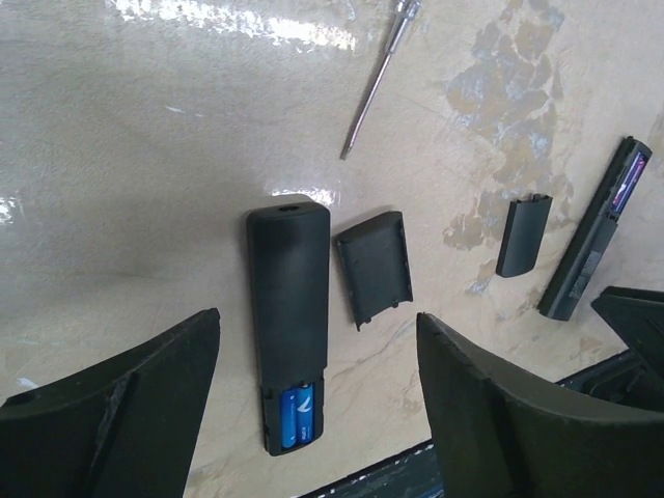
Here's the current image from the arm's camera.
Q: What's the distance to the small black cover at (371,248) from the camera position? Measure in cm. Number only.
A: 21
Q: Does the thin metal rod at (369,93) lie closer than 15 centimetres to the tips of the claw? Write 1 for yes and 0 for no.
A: 1
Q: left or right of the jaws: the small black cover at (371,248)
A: right
